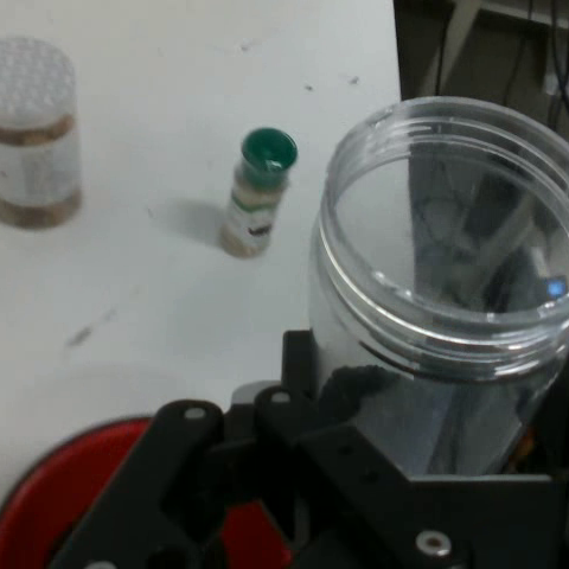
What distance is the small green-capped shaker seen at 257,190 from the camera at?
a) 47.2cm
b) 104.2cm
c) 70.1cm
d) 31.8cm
a
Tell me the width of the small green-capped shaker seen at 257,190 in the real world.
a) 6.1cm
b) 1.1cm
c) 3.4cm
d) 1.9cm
c
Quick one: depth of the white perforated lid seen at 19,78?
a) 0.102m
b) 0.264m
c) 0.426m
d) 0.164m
c
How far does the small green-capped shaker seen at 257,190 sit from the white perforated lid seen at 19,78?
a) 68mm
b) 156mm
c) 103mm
b
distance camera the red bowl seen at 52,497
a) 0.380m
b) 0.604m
a
